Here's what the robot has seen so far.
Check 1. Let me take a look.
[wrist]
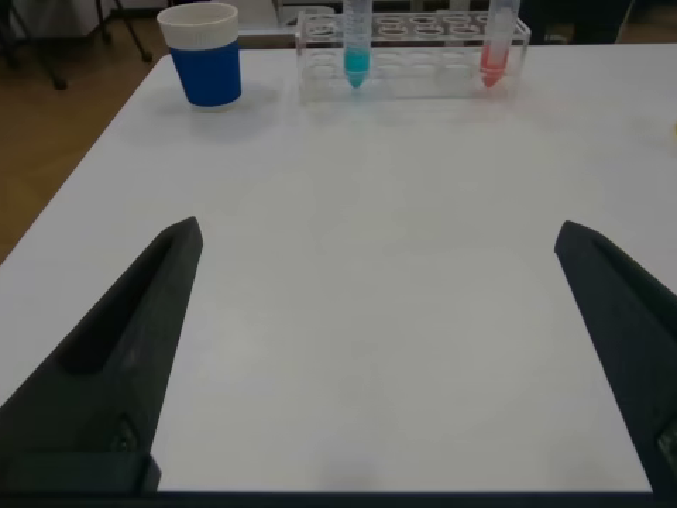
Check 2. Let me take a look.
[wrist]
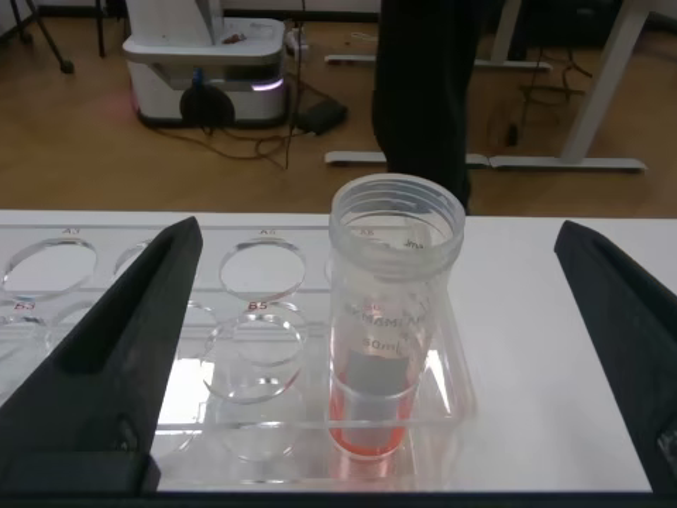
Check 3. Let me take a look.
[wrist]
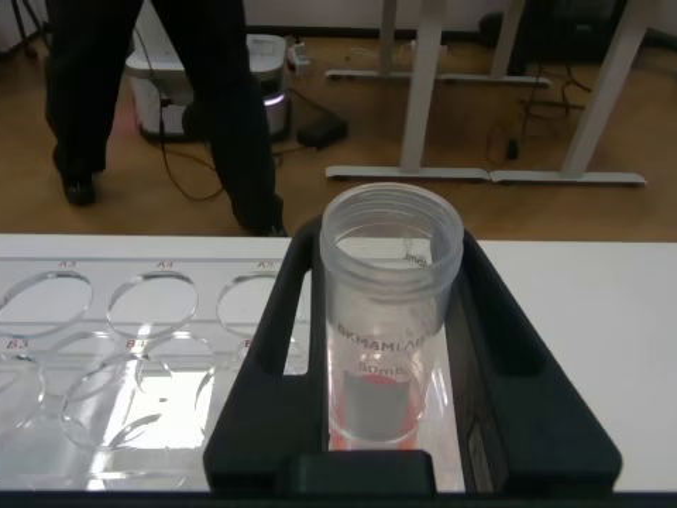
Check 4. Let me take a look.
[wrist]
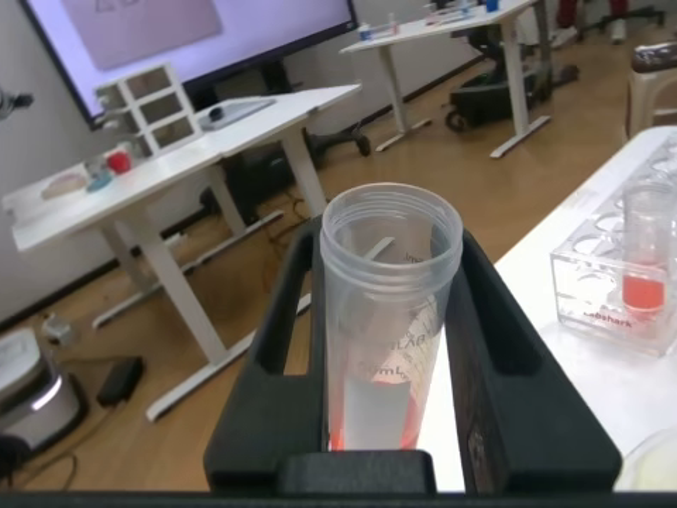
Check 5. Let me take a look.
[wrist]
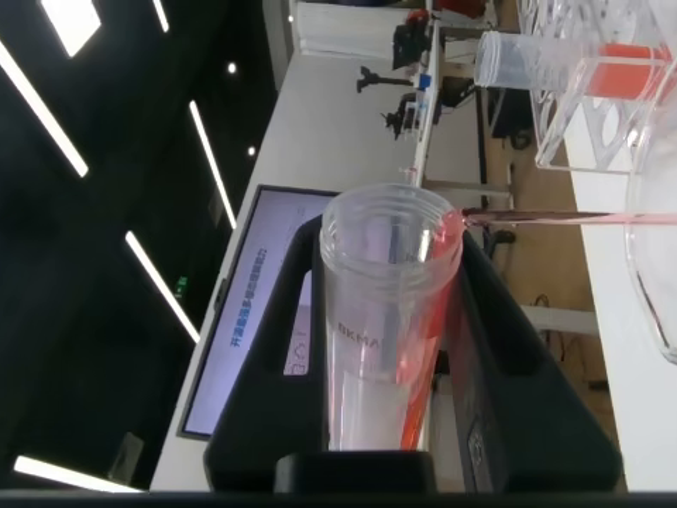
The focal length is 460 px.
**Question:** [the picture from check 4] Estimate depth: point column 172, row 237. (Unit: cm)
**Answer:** 305.6

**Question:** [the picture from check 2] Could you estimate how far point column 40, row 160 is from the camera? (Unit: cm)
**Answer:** 160.2

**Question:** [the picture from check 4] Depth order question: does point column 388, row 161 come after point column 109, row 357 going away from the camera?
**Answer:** yep

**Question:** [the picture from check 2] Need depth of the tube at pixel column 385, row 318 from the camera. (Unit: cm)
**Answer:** 10.8

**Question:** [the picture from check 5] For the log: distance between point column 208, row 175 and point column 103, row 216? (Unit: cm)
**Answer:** 154.1

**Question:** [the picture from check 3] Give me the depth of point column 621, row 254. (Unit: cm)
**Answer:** 27.9

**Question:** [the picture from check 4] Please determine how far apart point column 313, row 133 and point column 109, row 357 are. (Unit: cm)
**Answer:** 227.7

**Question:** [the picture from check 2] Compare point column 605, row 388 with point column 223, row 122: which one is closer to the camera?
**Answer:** point column 605, row 388

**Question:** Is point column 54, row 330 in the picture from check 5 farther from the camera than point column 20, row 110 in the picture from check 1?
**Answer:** yep

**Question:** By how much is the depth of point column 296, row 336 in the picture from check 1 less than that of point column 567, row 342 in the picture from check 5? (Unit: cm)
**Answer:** 177.7

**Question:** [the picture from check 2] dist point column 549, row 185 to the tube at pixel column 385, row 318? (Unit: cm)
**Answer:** 166.2

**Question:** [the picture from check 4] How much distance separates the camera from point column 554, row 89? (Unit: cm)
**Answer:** 317.7

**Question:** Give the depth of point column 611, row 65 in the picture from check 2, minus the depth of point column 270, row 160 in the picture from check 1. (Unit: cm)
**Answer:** 96.7

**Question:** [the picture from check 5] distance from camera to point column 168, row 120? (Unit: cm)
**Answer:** 482.2

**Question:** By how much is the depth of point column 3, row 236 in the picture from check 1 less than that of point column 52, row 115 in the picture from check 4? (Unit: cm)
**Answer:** 110.4

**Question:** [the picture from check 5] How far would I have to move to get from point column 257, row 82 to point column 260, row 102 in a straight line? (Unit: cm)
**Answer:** 26.0

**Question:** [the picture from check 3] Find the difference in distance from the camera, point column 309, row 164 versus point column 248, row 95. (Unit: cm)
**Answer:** 58.7

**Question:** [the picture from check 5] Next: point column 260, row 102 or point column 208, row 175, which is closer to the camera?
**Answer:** point column 208, row 175

